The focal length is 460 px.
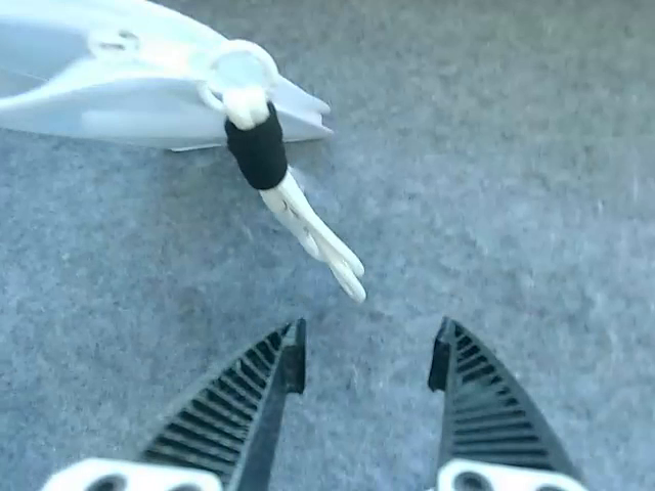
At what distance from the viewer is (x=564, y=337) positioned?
0.225 meters

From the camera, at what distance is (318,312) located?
0.832 feet

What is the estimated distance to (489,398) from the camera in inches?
3.80

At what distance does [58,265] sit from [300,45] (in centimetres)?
23.3

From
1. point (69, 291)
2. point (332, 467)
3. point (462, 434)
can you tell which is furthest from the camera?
point (69, 291)

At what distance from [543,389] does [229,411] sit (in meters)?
0.174

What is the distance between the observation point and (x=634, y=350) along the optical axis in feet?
0.710

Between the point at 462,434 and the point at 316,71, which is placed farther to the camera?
the point at 316,71

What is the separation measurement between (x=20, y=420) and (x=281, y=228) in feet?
0.593

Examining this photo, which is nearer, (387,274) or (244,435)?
(244,435)

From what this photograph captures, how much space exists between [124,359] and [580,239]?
10.20 inches

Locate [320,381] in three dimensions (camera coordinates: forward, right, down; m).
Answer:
(0.239, -0.010, 0.070)

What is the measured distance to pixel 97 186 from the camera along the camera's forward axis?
32.7 cm

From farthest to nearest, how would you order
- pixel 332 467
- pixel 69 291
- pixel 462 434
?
pixel 69 291 > pixel 332 467 > pixel 462 434

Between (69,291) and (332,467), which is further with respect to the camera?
(69,291)

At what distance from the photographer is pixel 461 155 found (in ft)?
0.927

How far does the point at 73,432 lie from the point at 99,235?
12.3 centimetres

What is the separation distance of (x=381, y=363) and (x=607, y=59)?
0.791 feet

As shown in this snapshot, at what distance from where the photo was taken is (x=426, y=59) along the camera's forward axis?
0.325 meters

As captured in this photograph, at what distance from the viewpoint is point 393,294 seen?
251mm

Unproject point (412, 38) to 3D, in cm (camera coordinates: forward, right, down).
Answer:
(33.8, 5.3, -15.1)

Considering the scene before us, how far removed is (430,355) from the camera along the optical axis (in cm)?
23.3

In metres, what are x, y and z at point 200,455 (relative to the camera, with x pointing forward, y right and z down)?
(0.082, -0.025, 0.037)
